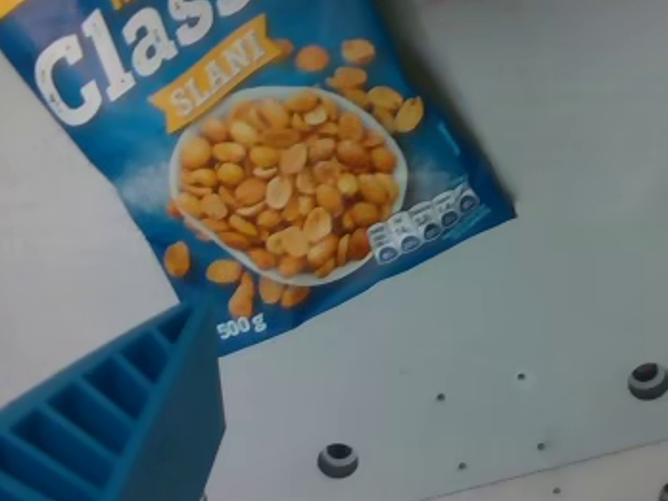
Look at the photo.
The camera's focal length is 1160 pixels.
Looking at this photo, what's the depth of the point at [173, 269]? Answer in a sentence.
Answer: I'd say 47.5 cm.
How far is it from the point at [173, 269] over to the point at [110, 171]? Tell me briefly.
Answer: About 5.0 cm.
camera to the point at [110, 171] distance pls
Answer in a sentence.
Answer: The camera is 44.7 cm from the point at [110, 171].
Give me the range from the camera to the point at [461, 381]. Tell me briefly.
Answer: Depth: 50.1 cm.
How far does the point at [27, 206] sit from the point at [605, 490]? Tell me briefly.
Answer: Looks like 27.7 cm.
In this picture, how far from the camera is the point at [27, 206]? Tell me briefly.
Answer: About 48.3 cm from the camera.
